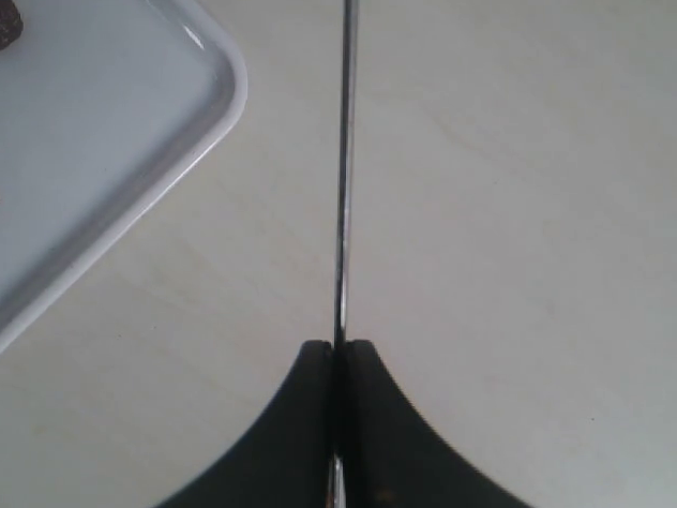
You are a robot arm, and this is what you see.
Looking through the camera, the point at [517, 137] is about 256 millimetres away.
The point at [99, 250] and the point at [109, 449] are 93 millimetres apart.
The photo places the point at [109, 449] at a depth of 251 millimetres.
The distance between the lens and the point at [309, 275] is 253 millimetres.
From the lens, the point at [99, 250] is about 242 millimetres away.
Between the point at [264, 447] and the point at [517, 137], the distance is 221 millimetres.
